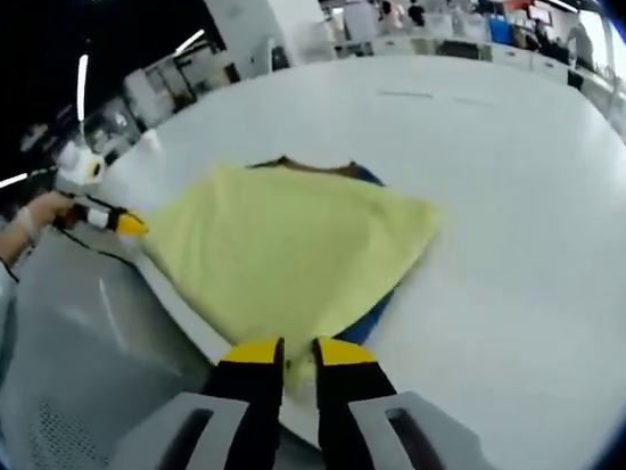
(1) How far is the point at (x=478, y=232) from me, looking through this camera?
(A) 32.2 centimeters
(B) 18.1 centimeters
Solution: B
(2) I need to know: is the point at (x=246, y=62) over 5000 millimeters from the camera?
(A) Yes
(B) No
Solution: B
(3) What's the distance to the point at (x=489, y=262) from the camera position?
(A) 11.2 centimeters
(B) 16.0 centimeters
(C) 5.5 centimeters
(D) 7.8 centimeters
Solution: B
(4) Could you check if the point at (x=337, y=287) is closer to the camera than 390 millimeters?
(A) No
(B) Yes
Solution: B
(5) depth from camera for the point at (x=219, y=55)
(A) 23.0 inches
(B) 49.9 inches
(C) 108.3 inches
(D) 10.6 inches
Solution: C
